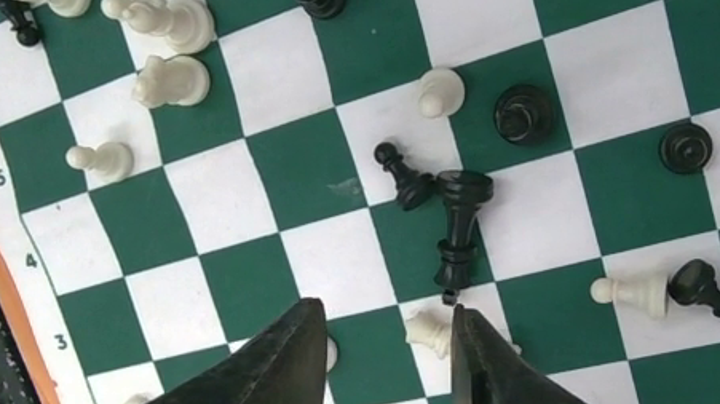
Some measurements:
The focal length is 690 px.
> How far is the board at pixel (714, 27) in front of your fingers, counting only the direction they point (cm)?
9.8 cm ahead.
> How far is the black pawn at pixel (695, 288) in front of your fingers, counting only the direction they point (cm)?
4.3 cm ahead.
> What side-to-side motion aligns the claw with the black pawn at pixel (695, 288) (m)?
That's 0.094 m right.
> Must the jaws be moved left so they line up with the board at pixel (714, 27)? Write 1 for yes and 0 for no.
0
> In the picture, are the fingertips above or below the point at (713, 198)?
The fingertips appear below the point at (713, 198) in the picture.
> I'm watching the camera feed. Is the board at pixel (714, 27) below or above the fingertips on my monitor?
In the picture, the board at pixel (714, 27) is above the fingertips.
